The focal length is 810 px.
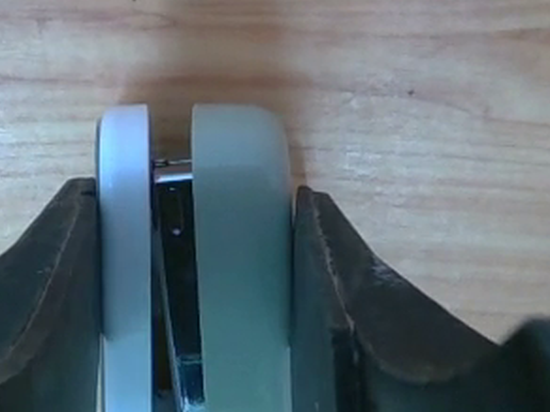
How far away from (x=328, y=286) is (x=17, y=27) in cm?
8.5

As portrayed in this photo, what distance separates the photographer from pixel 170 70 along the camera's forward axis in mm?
153

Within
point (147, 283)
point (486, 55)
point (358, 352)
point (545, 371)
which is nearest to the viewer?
point (545, 371)

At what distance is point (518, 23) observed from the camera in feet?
0.510

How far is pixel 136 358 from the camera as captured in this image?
136 millimetres

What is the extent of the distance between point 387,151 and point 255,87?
29 mm

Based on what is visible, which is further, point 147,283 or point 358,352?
point 147,283

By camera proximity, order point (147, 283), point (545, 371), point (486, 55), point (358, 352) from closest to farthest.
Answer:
point (545, 371) < point (358, 352) < point (147, 283) < point (486, 55)

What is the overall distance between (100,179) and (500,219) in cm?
8.1

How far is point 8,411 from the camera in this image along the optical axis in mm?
72

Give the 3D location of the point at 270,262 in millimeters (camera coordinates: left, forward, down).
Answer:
(1, 137, 9)

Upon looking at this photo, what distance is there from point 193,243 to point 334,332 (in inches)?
2.21

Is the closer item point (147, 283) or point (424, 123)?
point (147, 283)

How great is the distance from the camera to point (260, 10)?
0.494ft

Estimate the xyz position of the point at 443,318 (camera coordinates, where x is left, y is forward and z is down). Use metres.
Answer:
(-0.018, 0.090, 0.012)

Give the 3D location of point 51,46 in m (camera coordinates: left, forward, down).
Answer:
(0.043, 0.150, -0.031)

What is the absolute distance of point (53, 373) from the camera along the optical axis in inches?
3.64

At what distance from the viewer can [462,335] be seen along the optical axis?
0.282 feet

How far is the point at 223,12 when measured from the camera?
0.493ft

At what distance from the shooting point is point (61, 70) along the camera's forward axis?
15.1 cm

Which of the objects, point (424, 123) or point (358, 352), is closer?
point (358, 352)

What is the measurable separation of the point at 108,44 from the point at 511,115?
79mm

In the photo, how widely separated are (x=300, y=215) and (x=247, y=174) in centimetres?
1.3
